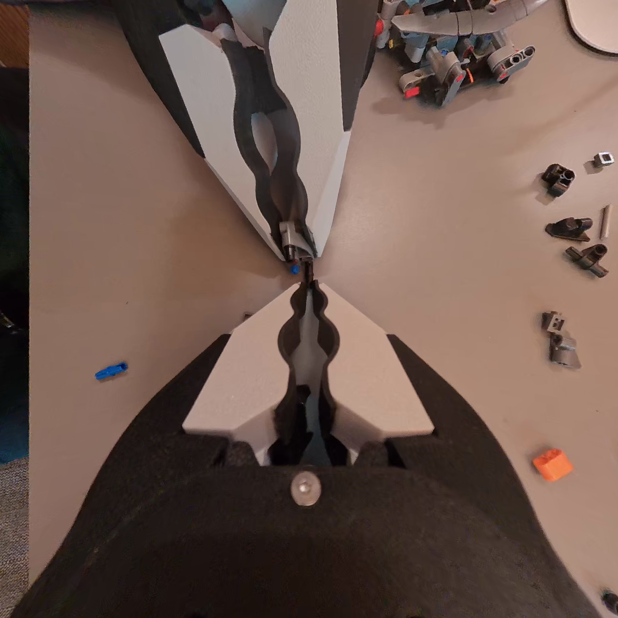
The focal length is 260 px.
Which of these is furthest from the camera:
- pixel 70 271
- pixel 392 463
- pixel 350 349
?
pixel 70 271

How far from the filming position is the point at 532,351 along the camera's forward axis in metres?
0.15

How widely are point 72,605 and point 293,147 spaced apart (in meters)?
0.21

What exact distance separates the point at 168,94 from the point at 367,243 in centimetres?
12.0

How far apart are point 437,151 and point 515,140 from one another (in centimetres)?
5.4

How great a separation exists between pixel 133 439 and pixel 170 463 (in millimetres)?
12

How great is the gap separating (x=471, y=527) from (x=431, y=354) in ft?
0.37

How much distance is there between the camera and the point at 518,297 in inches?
6.07

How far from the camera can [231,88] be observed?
10.2cm

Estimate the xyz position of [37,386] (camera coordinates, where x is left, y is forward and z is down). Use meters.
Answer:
(0.153, 0.146, 0.044)

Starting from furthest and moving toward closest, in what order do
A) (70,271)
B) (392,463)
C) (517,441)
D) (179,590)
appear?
(70,271)
(517,441)
(392,463)
(179,590)

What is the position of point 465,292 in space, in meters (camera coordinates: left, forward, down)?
(-0.094, 0.156, -0.010)

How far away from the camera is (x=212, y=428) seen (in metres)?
0.06

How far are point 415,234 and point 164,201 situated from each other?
164 millimetres

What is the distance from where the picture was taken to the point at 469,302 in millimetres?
154

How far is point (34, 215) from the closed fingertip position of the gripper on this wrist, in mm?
187

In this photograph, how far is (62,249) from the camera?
164 millimetres

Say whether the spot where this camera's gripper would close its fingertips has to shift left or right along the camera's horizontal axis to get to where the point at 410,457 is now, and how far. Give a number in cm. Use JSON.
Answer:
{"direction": "right", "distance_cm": 2.2}

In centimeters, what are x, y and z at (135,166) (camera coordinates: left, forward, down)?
(11.8, 17.7, -9.7)

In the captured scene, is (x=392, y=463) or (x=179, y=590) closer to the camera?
(x=179, y=590)

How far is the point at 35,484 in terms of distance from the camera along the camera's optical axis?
0.14 m

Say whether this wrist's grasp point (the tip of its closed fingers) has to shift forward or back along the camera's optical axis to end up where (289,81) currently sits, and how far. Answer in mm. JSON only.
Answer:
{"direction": "back", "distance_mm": 54}

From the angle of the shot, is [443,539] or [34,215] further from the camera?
[34,215]

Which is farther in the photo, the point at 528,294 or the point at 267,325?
the point at 528,294

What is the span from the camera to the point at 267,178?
0.433 feet

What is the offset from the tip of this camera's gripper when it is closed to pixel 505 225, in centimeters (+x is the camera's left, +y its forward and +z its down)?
(-12.4, 1.2, -3.8)

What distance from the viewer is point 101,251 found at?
0.16m
